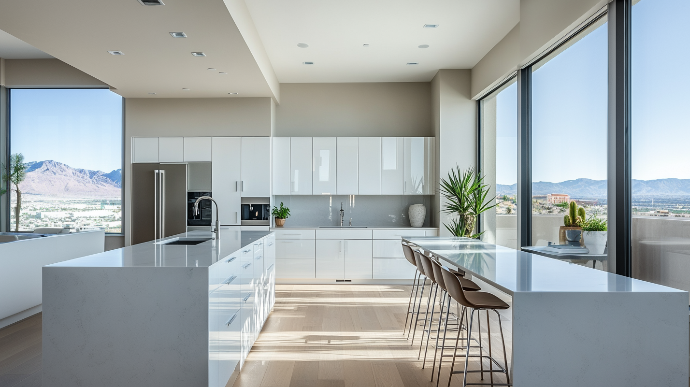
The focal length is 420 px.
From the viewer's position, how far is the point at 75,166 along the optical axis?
6579mm

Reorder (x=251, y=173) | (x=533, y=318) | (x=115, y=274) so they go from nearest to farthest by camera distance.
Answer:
(x=533, y=318) < (x=115, y=274) < (x=251, y=173)

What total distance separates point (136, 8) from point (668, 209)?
4.01 meters

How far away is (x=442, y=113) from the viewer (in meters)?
6.20

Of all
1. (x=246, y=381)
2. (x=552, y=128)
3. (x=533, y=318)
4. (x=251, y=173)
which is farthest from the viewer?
(x=251, y=173)

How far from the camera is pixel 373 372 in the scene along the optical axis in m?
3.05

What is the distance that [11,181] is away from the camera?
641cm

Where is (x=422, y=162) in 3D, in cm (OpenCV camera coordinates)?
(119, -48, 644)

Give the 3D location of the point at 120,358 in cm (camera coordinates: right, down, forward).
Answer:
(-120, 88, 224)

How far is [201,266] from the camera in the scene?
7.42ft

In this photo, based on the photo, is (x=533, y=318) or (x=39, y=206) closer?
(x=533, y=318)

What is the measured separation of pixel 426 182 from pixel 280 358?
12.8ft

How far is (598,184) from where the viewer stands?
134 inches

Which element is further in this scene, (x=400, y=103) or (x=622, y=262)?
(x=400, y=103)

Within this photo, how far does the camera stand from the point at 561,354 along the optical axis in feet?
6.21

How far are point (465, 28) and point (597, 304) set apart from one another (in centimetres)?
362

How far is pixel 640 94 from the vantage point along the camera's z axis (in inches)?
114

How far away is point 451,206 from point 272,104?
3109 millimetres

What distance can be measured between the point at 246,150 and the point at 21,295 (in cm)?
322

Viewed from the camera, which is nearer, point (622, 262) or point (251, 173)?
point (622, 262)

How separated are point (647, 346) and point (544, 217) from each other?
8.41 feet

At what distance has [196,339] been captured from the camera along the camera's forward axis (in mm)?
2250

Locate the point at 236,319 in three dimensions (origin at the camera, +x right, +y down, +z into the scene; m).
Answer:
(-0.73, 0.84, 2.80)
